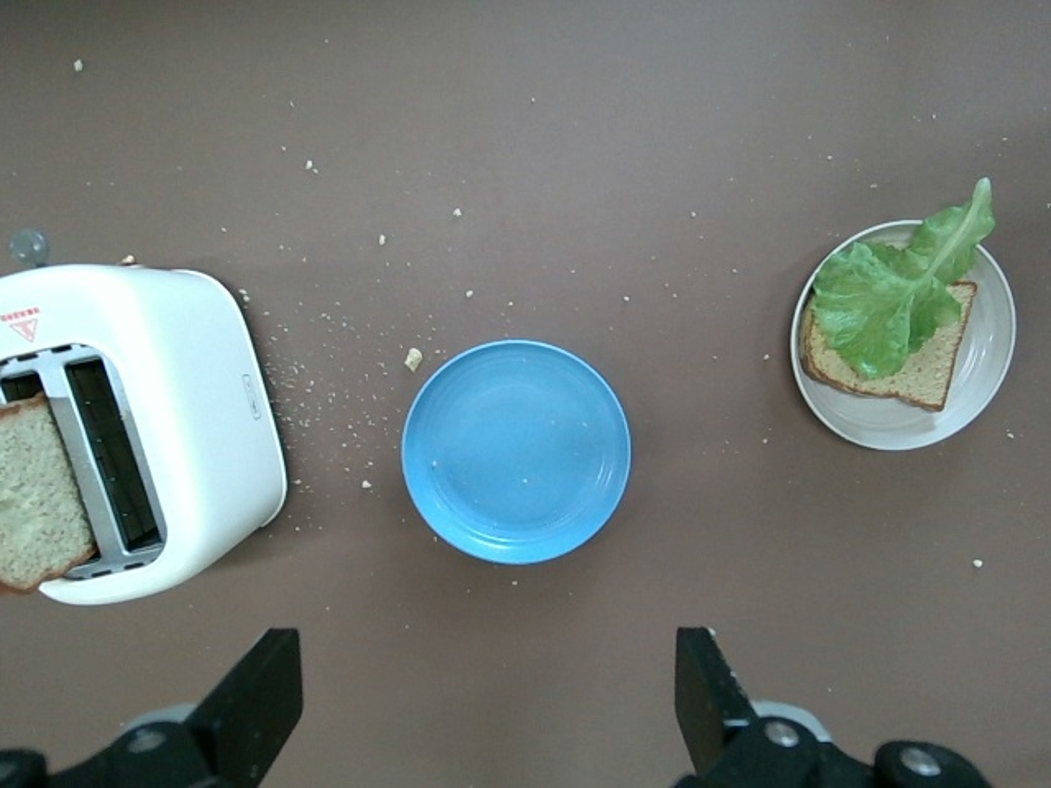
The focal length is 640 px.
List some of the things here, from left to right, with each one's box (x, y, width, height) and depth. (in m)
1. bread slice: [0, 392, 95, 201]; 0.384 m
2. white toaster: [0, 264, 287, 340]; 0.400 m
3. blue plate: [402, 340, 229, 225]; 0.568 m
4. white plate: [790, 220, 227, 230]; 0.557 m
5. bread slice: [800, 282, 177, 130]; 0.548 m
6. green lettuce leaf: [813, 179, 182, 200]; 0.519 m

